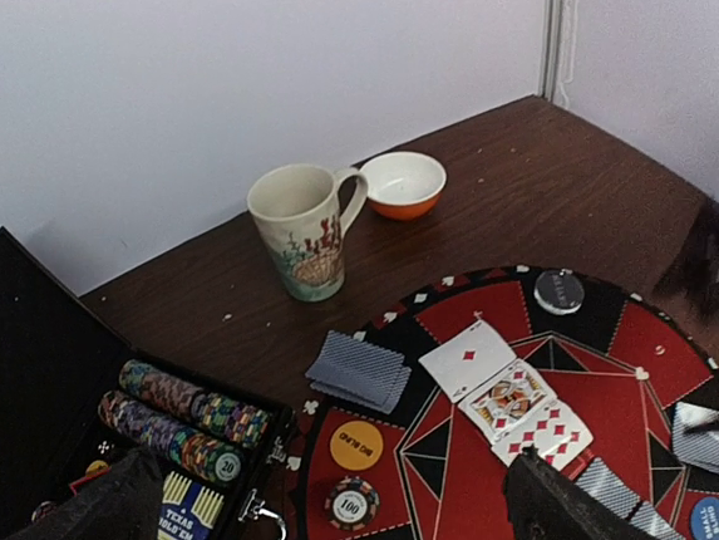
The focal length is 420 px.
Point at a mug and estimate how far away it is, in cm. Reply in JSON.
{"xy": [303, 229], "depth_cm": 40.0}
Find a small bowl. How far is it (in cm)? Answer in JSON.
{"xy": [403, 183], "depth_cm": 58.1}
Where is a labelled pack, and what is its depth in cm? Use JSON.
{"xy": [188, 515], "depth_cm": 31.4}
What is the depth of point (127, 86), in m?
0.451
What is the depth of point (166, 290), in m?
0.545
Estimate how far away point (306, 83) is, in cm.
56.6
